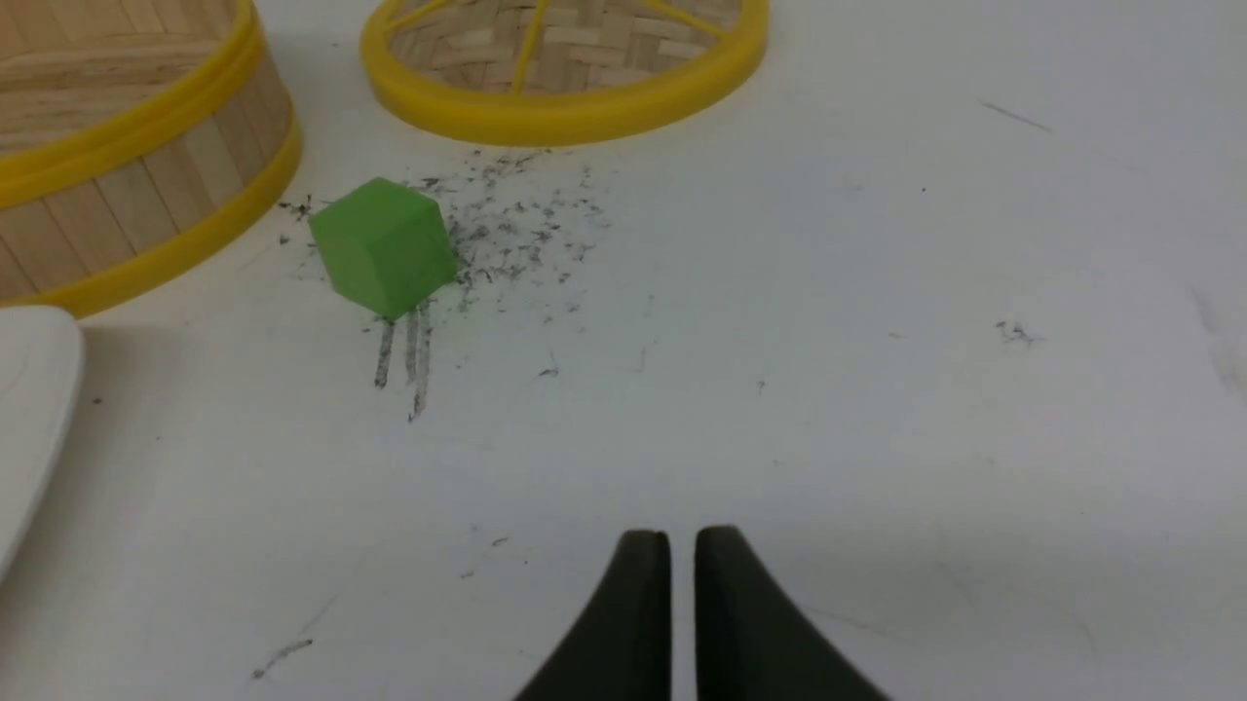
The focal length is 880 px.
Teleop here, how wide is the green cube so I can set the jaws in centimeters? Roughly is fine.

5 cm

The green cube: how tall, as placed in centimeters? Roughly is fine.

4 cm

